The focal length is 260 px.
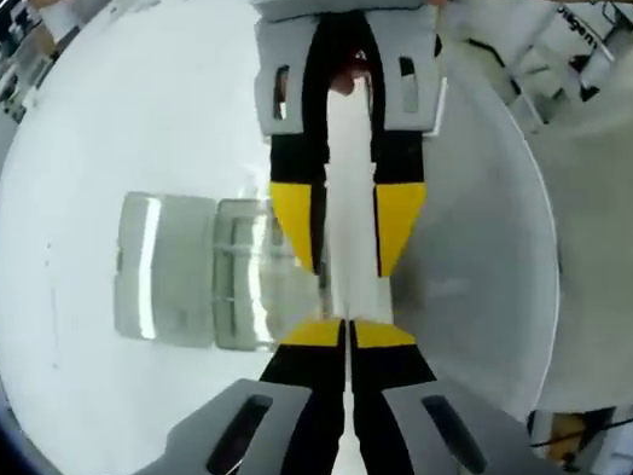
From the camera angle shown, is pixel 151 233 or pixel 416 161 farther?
pixel 151 233

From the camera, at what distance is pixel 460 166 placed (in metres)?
0.261

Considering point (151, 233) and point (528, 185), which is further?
point (151, 233)

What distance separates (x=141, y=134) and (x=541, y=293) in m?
0.578

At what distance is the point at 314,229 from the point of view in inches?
4.72

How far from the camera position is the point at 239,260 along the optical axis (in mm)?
303

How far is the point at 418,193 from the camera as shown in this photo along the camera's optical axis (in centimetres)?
10.2

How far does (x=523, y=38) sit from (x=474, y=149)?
190.6 centimetres

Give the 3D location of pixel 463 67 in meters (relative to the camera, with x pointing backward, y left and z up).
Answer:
(-0.216, -0.170, 0.198)

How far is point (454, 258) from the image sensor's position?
265 millimetres

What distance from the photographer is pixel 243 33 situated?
406 millimetres

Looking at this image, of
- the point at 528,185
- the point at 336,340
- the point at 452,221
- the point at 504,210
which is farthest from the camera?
the point at 452,221

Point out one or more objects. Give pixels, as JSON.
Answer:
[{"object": "clear guide fixture", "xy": [247, 278]}, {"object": "white table", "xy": [89, 145]}]

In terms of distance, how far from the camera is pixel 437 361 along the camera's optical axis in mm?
244

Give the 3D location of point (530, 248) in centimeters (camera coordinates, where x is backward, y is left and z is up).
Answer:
(-18.0, -20.0, -1.7)

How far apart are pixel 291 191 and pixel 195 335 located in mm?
215

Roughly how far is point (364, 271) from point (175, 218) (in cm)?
23.2

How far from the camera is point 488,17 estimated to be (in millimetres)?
1155
